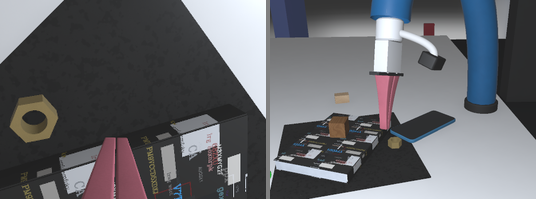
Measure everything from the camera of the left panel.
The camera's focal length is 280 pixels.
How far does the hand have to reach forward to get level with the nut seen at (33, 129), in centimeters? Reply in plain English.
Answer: The fingertips would come level with the nut seen at (33, 129) after a forward move of 3.6 centimeters.
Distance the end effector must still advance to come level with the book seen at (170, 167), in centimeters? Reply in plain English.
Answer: Along where the gripper points, the separation between its tips and the book seen at (170, 167) is 4.7 centimeters.
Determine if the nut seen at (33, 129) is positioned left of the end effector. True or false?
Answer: True
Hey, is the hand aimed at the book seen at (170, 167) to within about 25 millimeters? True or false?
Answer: False
